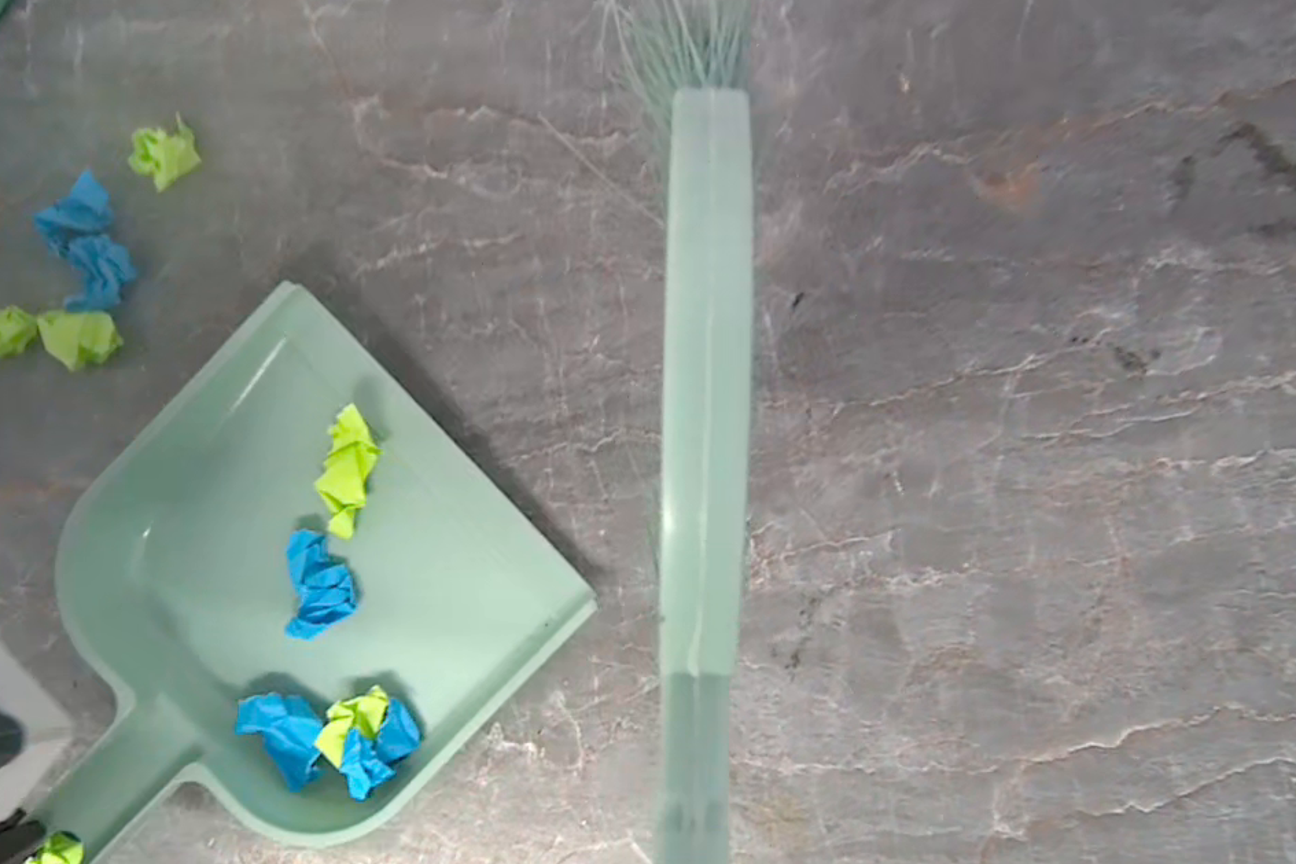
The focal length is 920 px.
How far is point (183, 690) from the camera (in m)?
0.320
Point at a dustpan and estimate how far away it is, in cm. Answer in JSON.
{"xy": [187, 596], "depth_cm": 33.6}
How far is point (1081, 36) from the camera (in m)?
0.301
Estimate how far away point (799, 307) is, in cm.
31.3
